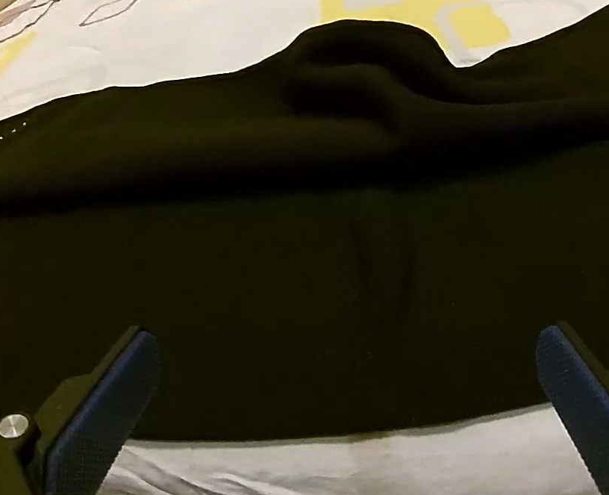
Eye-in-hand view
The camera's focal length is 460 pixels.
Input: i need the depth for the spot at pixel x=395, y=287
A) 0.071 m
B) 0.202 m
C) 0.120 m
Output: B
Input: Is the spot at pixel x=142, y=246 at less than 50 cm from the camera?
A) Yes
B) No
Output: A
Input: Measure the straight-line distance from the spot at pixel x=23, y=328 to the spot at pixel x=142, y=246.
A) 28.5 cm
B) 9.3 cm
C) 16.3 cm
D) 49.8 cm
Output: B
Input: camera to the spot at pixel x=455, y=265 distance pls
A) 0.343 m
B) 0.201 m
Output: B
